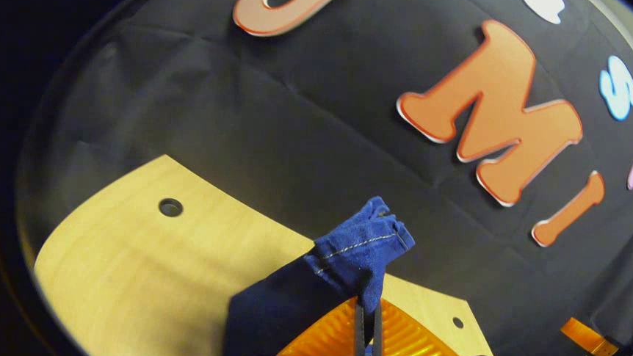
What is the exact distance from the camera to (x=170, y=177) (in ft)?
1.89

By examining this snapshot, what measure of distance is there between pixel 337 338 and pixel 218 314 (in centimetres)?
36.2

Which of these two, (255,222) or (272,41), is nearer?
(272,41)

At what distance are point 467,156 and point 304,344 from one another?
0.46m

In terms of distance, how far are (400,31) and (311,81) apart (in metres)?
0.19

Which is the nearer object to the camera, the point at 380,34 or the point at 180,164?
the point at 380,34

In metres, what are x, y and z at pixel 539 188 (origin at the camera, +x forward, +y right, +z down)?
(0.375, 0.526, 0.011)

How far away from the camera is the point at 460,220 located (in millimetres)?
480

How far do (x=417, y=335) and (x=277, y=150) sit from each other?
46.4 cm

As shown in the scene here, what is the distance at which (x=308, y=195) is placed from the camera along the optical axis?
1.779 ft

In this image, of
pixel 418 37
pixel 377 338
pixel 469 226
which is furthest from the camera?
pixel 469 226

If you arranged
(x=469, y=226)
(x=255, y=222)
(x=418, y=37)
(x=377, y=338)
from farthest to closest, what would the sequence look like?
1. (x=255, y=222)
2. (x=469, y=226)
3. (x=418, y=37)
4. (x=377, y=338)

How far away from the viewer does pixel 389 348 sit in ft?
0.23

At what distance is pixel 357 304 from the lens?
117mm

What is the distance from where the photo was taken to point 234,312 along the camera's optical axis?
0.34 m

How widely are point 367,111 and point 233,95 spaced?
286 millimetres

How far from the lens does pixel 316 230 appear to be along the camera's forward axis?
0.60 meters

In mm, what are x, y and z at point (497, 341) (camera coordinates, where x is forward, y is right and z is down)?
(581, 792, 872)

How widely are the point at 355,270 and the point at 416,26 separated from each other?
427 mm

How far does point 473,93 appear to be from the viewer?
0.33 m

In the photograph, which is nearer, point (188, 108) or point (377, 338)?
point (377, 338)

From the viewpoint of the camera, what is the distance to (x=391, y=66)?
352 millimetres

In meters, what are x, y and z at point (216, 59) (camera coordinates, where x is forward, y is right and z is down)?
(0.431, -0.241, -0.301)
